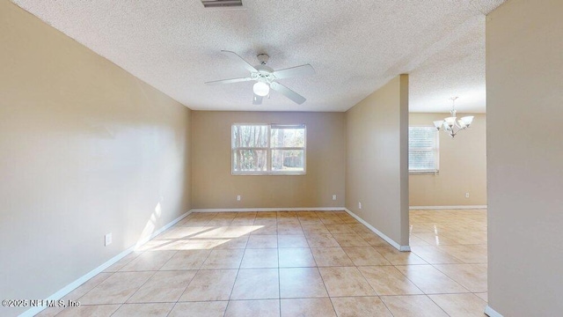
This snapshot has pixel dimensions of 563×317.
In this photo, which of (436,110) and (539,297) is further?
(436,110)

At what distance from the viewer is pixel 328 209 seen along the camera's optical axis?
5355 millimetres

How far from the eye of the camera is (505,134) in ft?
5.36

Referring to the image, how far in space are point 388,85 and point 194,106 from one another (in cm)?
389

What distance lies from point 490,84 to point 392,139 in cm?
152

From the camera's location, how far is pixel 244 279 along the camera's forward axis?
2.31 meters

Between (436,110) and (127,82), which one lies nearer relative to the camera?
(127,82)

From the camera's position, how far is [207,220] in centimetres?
452

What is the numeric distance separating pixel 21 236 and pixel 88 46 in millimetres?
1887

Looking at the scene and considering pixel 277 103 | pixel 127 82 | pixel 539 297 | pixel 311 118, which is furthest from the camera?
pixel 311 118

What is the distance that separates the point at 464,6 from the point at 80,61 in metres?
3.57

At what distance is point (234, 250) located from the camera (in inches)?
120

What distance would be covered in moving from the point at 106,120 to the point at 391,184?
12.9ft

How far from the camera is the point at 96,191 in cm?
238

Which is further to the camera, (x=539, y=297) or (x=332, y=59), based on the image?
(x=332, y=59)

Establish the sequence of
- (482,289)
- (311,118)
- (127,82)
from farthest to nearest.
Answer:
(311,118) → (127,82) → (482,289)

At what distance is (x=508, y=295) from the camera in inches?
63.4

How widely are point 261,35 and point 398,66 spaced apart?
183cm

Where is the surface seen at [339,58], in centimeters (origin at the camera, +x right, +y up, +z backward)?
(68, 118, -252)

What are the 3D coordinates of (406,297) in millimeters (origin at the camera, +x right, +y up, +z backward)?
(1184, -1309, -2018)

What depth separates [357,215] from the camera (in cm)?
456

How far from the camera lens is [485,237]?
11.5 ft

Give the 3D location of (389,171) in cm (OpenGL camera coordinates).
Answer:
(168, -20, -333)
